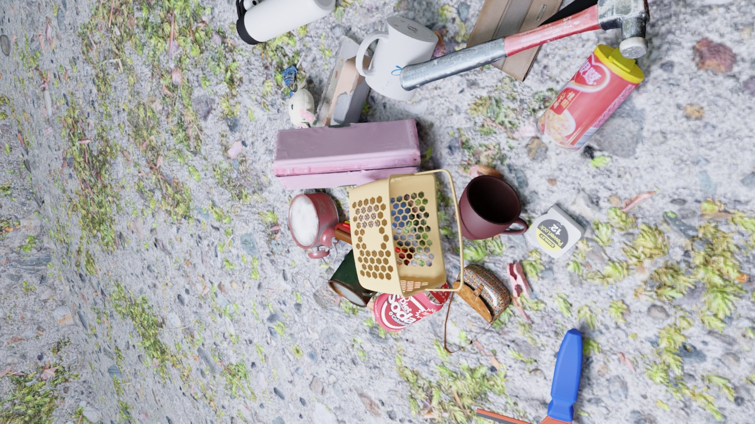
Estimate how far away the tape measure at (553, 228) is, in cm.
77.7
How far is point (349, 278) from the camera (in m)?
0.96
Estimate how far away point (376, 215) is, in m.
0.95
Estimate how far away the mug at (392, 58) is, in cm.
81.8
